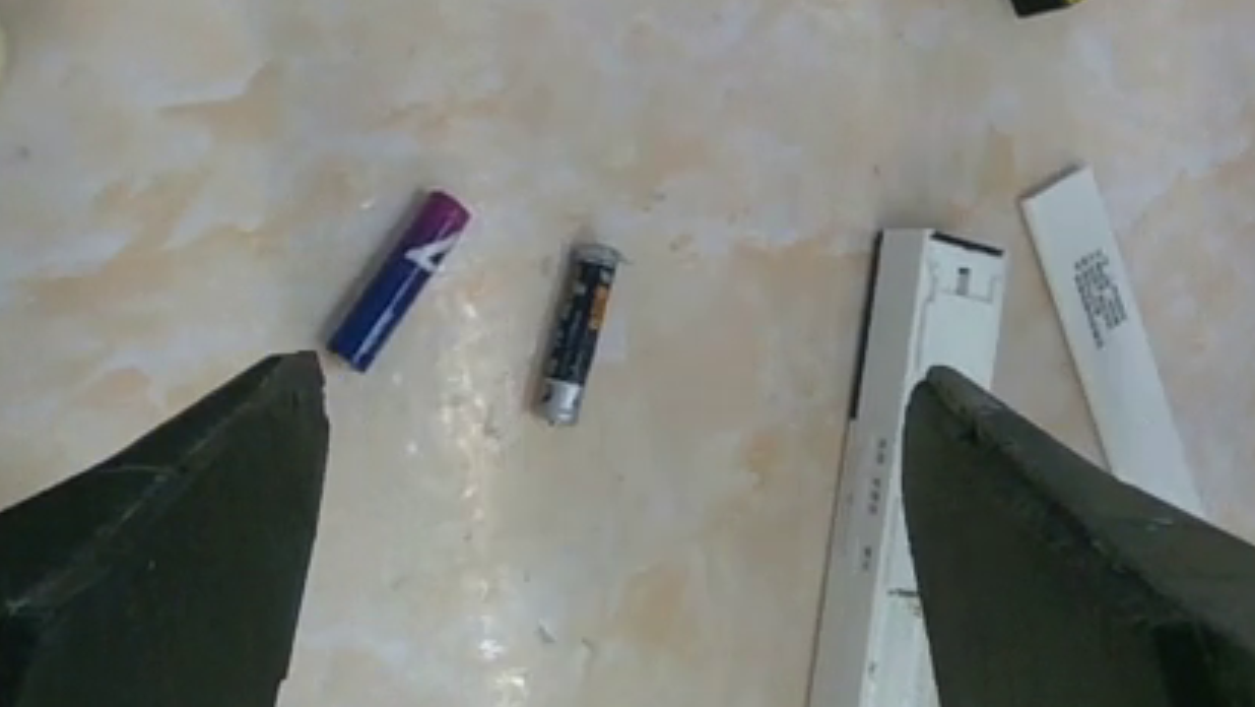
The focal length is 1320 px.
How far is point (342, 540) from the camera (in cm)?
28.7
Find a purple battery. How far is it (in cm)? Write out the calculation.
Position in the image: (424, 245)
Edges: (344, 361), (455, 200)
Size in pixels = √((455 − 344)² + (361 − 200)²) = 196 px
Real size ≈ 4.2 cm
Distance = focal length × real size / size in pixels = 1320 × 4.2 / 196 = 28.3 cm
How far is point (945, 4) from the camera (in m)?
0.37
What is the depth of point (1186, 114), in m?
0.42
